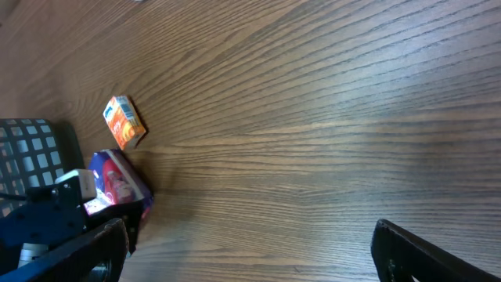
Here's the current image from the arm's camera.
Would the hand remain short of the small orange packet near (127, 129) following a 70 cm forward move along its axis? no
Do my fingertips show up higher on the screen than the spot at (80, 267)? Yes.
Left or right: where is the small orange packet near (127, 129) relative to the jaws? Left, as far as I can tell.
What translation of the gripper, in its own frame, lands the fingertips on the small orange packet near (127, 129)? You'd move 18.9 cm to the left, 7.8 cm down and 29.2 cm forward.
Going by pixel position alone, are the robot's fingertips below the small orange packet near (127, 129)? Yes.
